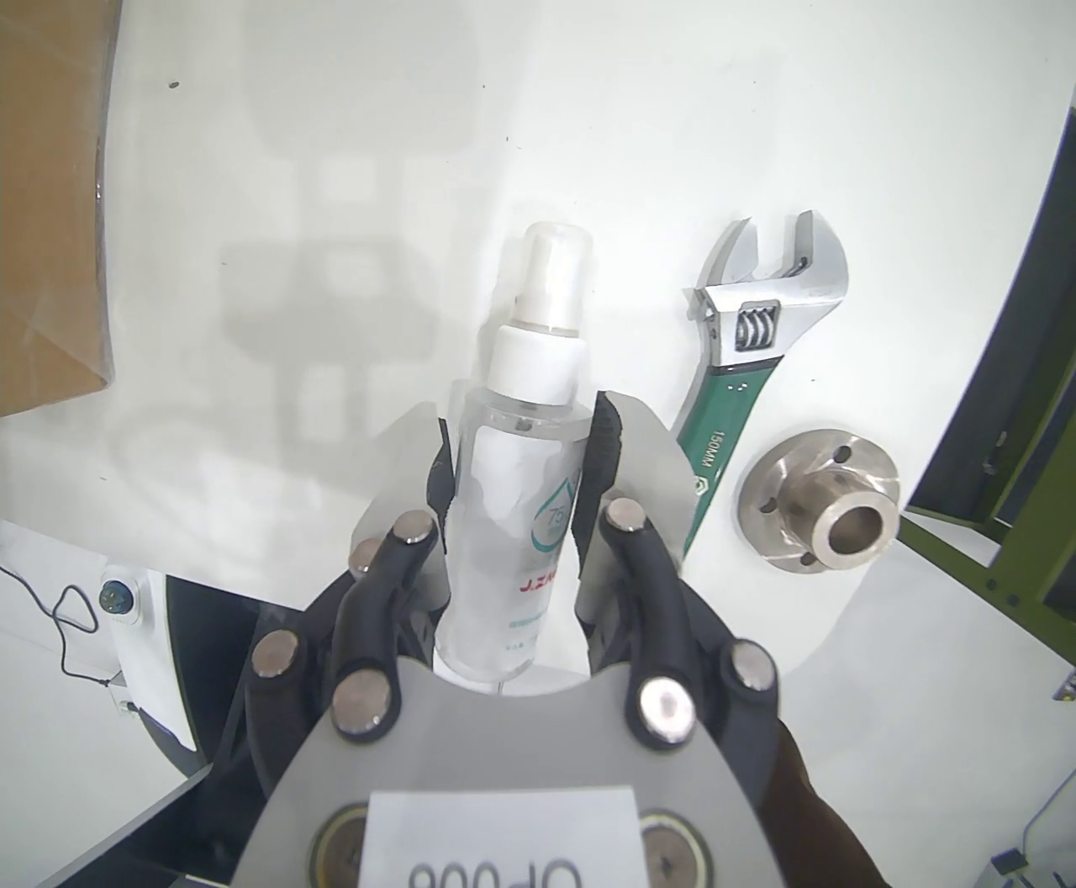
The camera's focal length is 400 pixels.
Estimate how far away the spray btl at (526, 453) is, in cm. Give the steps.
Actual size ~ 3.5 cm
Endpoints: (459, 440), (581, 465)
Size in pixels = sqrt((581 - 459)**2 + (465 - 440)**2) = 125 px
Distance from the camera = focal length * actual size / size in pixels = 400 * 3.5 / 125 = 11.2 cm
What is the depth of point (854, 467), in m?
0.138
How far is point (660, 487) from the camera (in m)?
0.094
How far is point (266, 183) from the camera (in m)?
0.127
